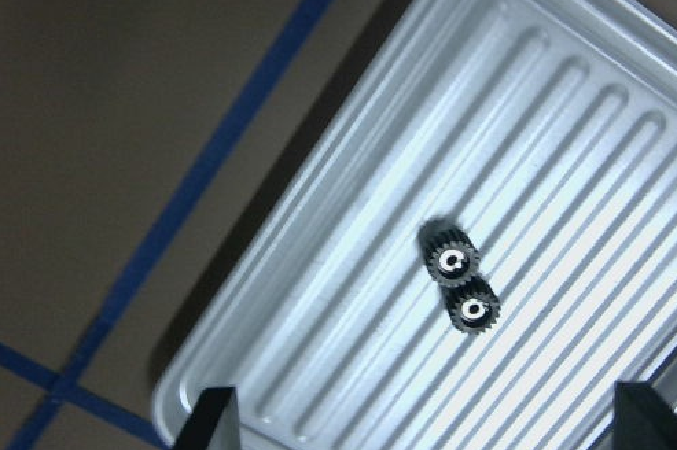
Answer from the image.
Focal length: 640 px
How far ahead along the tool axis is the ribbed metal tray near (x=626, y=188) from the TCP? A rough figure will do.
11 cm or so.

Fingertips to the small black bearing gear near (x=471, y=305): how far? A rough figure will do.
Roughly 11 cm.

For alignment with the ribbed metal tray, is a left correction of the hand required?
Nope

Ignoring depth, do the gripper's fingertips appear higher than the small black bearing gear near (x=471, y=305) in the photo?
Nope.

